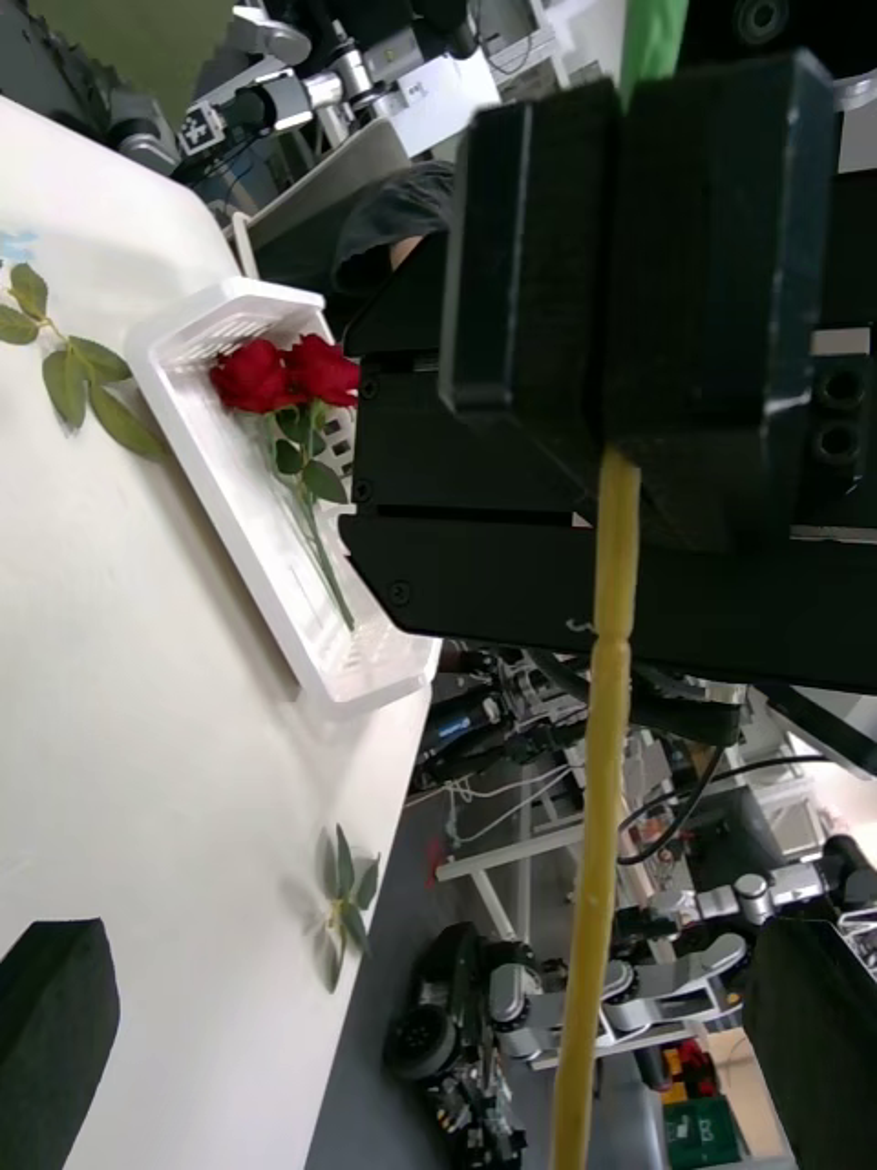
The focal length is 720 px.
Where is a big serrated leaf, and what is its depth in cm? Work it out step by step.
Pixel: (114, 415)
Endpoints: (90, 395), (155, 456)
Span in the image = √((155 − 90)² + (456 − 395)²) = 89 px
Actual span ≈ 6.7 cm
Depth = focal length × actual span ÷ span in the image = 720 × 6.7 ÷ 89 = 54.2 cm
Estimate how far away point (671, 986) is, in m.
2.05
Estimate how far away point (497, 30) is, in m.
4.90
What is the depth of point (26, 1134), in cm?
8.2
